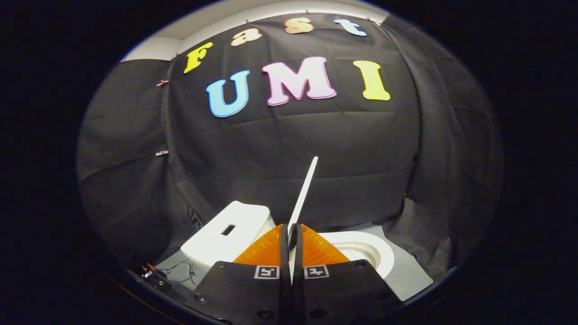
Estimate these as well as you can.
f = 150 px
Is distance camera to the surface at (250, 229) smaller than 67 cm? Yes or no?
Yes

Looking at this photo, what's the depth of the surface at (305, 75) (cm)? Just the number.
64.9

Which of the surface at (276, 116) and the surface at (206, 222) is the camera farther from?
surface at (206, 222)

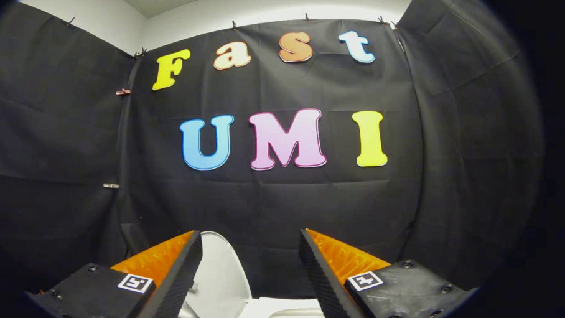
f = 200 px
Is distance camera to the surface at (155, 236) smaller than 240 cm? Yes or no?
Yes

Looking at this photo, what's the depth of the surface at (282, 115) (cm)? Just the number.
102.6

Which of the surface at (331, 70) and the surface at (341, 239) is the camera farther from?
surface at (331, 70)

